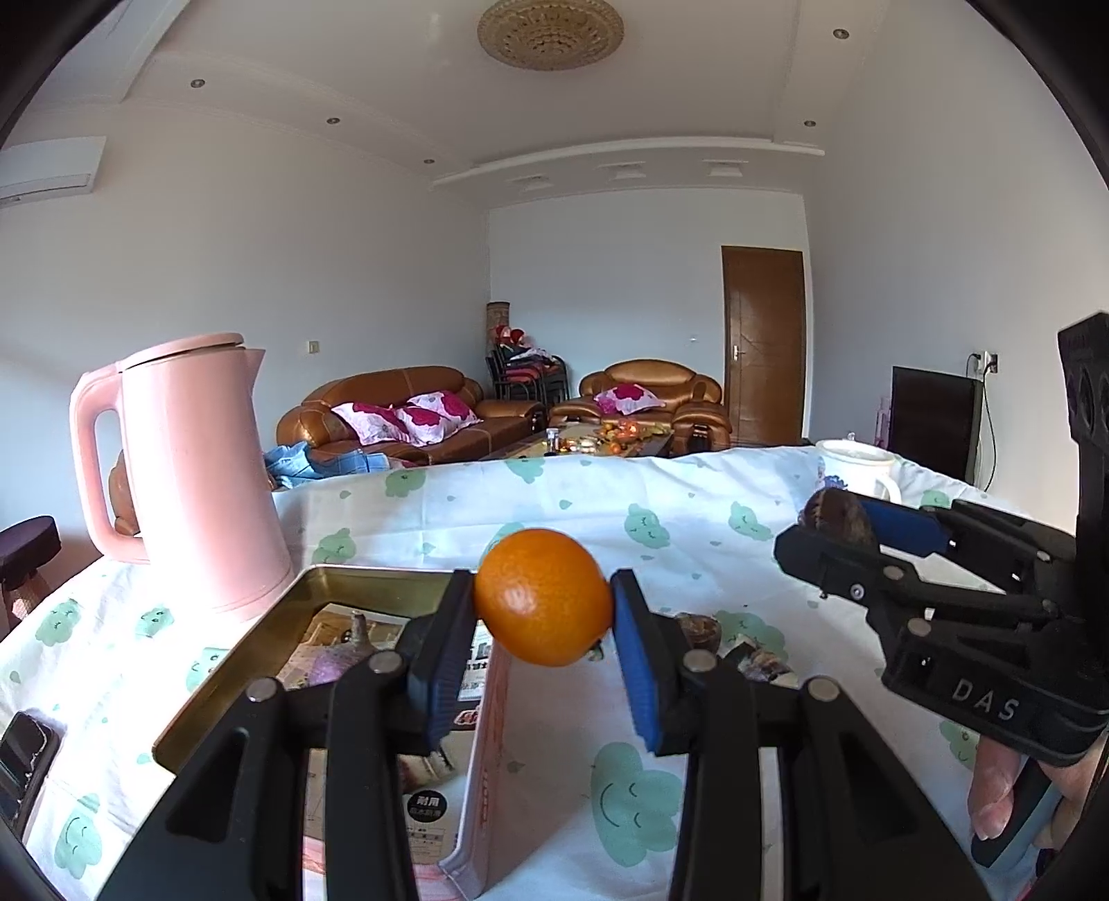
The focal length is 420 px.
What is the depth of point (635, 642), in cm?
8.7
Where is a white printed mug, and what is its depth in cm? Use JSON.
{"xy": [860, 467], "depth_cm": 34.3}
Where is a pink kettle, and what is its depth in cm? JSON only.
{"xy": [206, 514], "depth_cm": 24.8}
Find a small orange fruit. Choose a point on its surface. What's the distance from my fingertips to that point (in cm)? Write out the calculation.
Where the fingertips would meet: pixel (541, 584), depth ≈ 13.1 cm
Small orange fruit: pixel (540, 589), depth ≈ 10.2 cm
Forward = object depth - fingertip depth = 10.2 - 13.1 = -2.9 cm
Right of the fingertips ≈ 0.0 cm
Down from the fingertips ≈ -0.6 cm
Distance = sqrt(forward^2 + right^2 + down^2) = sqrt((-2.9)^2 + 0.0^2 + (-0.6)^2) = 3.0 cm
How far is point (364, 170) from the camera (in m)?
2.604
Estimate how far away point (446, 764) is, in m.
0.162
